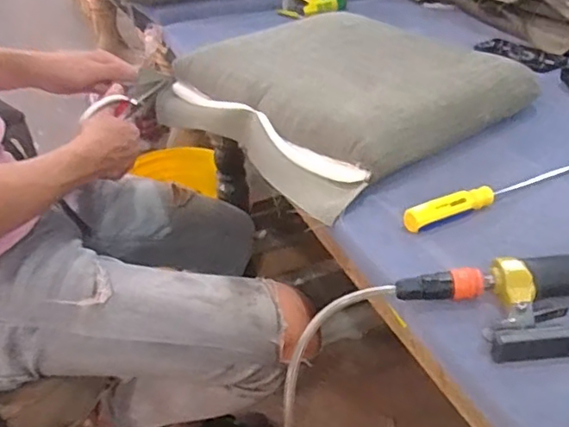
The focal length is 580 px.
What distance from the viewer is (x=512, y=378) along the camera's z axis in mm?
436

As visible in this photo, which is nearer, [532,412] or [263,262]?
[532,412]

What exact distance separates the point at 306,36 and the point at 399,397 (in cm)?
90.9

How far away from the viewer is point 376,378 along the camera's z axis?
4.731 ft

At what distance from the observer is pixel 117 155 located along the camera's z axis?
82.7 centimetres

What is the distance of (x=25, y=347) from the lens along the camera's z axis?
674 mm

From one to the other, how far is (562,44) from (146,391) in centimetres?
96.0

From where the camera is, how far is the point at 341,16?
1.070 m

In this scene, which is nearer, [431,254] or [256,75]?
[431,254]

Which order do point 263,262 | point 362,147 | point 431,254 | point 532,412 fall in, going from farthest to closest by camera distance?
point 263,262 → point 362,147 → point 431,254 → point 532,412

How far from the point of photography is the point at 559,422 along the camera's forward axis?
39.8 cm

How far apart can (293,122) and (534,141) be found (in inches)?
13.66

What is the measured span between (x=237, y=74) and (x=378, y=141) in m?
0.305

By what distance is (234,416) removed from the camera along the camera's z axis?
1.222 meters

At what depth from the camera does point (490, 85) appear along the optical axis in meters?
0.793

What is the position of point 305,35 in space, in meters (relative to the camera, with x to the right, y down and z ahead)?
(0.038, -0.288, 0.969)

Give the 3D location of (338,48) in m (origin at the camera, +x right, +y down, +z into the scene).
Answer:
(0.087, -0.254, 0.915)

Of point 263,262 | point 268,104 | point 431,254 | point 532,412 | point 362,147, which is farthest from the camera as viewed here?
point 263,262

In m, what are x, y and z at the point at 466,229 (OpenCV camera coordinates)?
(0.194, 0.017, 0.599)

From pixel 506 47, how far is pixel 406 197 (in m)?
0.623

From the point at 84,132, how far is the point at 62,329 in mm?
274

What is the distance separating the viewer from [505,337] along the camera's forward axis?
439 mm
